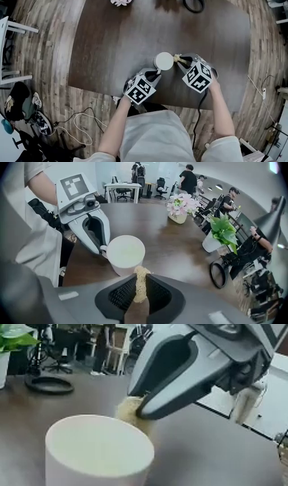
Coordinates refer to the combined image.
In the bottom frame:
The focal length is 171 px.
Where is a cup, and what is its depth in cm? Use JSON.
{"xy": [99, 469], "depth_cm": 9.5}
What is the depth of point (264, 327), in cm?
10.3
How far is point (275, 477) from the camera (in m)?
0.324
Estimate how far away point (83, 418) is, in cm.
12.8
